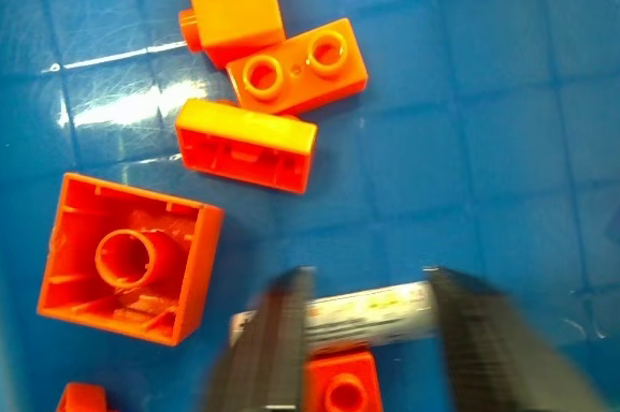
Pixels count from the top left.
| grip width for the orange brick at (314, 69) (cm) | 2 |
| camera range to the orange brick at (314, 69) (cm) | 11 |
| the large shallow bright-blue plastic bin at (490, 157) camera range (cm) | 12 |
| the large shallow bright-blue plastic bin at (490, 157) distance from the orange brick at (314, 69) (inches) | 2 |
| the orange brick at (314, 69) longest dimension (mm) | 34 |
